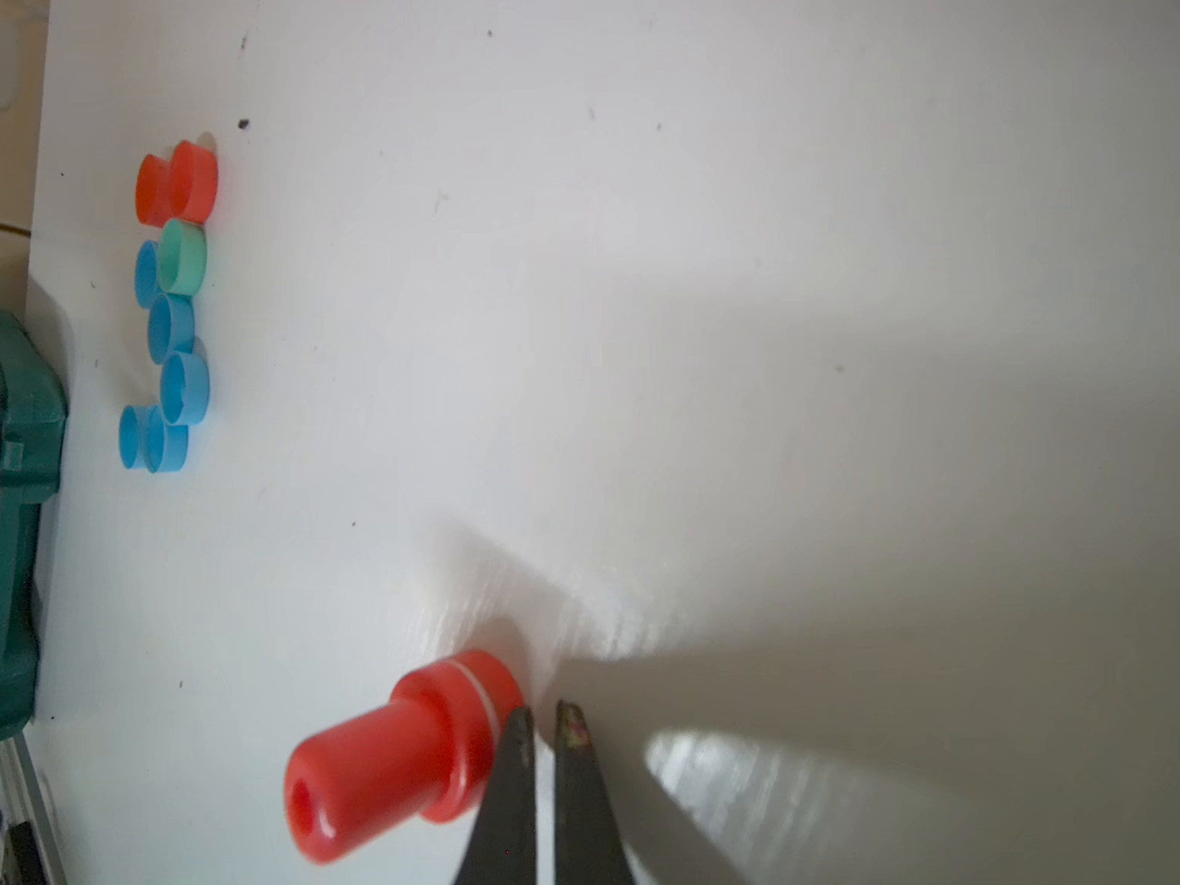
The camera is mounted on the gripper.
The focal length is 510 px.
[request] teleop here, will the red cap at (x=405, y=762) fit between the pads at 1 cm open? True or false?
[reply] False.
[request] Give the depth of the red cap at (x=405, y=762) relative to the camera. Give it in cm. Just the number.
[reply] 8.4
